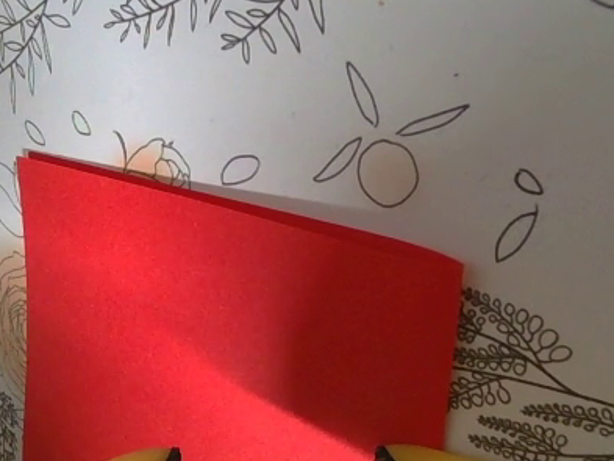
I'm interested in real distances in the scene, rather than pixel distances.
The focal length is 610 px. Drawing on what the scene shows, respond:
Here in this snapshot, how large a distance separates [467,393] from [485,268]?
18mm

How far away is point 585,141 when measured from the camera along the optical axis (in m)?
0.072

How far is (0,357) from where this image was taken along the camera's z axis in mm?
150

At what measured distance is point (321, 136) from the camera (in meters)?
0.090

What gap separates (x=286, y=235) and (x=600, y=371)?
4.6 cm

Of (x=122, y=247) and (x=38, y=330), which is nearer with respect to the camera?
(x=122, y=247)

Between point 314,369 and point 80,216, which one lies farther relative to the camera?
point 80,216

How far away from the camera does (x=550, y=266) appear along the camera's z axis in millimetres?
76

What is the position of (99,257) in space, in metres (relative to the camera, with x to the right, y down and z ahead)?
(-0.042, 0.005, 0.120)

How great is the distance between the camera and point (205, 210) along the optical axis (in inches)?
4.04

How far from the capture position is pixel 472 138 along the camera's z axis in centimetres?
7.8

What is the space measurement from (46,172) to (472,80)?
0.089 metres

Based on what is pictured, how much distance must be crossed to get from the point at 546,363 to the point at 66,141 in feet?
0.315

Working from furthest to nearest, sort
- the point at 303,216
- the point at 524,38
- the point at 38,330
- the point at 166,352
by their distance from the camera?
the point at 38,330
the point at 166,352
the point at 303,216
the point at 524,38

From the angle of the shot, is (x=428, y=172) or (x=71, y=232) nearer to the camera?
(x=428, y=172)

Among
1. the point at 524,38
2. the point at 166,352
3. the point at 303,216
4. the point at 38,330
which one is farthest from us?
the point at 38,330

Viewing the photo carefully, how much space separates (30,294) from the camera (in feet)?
0.448

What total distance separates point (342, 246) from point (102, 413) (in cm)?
7.4

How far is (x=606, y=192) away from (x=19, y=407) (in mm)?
141

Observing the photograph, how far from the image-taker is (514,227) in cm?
7.8

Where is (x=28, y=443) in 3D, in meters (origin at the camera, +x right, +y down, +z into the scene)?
(-0.070, 0.054, 0.149)

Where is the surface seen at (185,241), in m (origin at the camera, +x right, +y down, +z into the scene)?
(-0.021, 0.002, 0.106)

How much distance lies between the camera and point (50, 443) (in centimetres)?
14.3
